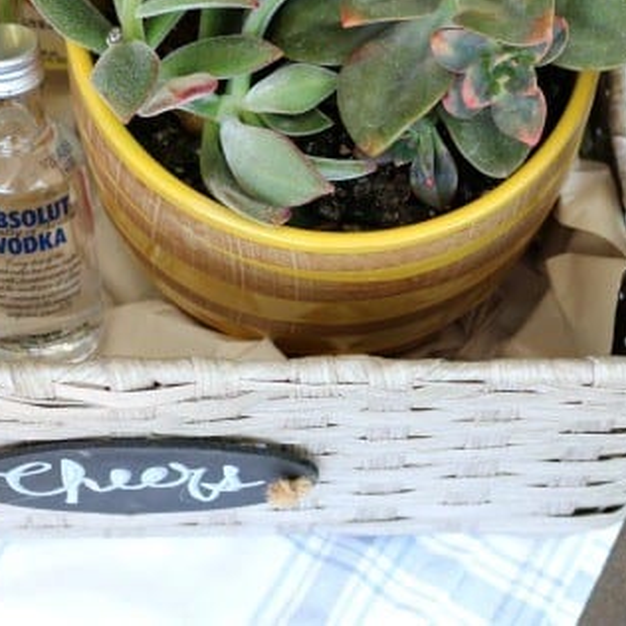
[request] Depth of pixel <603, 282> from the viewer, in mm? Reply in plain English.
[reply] Pixel <603, 282> lies at roughly 812 mm from the camera.
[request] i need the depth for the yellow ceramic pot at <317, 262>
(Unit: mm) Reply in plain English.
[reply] The depth of the yellow ceramic pot at <317, 262> is 750 mm.
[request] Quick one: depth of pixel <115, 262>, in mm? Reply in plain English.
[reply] The scene depth at pixel <115, 262> is 852 mm.
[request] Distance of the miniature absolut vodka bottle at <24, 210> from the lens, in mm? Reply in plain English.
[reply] The miniature absolut vodka bottle at <24, 210> is at a depth of 797 mm.
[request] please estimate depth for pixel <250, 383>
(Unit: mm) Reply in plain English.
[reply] The camera is separated from pixel <250, 383> by 731 mm.
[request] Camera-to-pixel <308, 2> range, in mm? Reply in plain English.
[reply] The distance from the camera to pixel <308, 2> is 748 mm.
